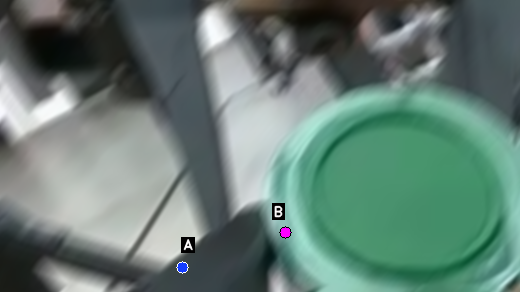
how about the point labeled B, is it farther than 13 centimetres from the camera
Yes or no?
No
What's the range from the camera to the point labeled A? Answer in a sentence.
I'd say 8 centimetres.
